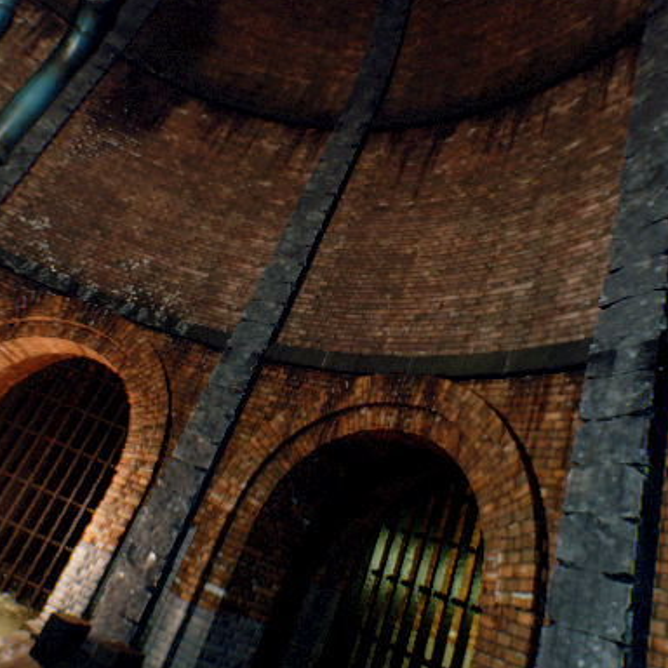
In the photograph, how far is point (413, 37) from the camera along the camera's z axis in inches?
431

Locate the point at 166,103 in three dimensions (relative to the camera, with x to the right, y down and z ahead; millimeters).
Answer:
(-3463, -4753, 11038)

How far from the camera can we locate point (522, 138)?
8147 mm

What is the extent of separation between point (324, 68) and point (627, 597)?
10848 mm

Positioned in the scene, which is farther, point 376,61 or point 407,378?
point 376,61

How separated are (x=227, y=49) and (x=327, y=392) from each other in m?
8.45

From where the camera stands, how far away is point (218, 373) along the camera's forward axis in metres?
8.39

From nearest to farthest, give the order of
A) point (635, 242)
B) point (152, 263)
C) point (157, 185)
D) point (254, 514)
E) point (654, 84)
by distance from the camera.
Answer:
point (635, 242) < point (654, 84) < point (254, 514) < point (152, 263) < point (157, 185)

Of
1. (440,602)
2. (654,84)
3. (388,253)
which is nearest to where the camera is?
(654,84)

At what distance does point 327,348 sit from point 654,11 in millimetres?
6093

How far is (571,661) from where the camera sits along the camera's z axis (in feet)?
12.8

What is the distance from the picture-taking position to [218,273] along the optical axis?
9.55 metres

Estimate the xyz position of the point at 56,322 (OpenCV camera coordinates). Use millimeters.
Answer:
(-4625, -210, 9138)

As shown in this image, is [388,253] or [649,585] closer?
[649,585]

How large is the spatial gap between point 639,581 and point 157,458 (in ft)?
20.2

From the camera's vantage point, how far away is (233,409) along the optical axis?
26.2 ft

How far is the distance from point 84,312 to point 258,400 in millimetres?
3454

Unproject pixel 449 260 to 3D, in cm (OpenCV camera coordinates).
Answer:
(161, -106, 778)

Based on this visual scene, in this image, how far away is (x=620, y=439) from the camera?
14.3 feet

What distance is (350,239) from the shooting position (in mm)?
9146

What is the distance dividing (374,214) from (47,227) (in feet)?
18.9

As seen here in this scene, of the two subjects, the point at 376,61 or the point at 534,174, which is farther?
the point at 376,61

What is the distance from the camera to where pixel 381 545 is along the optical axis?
953 centimetres
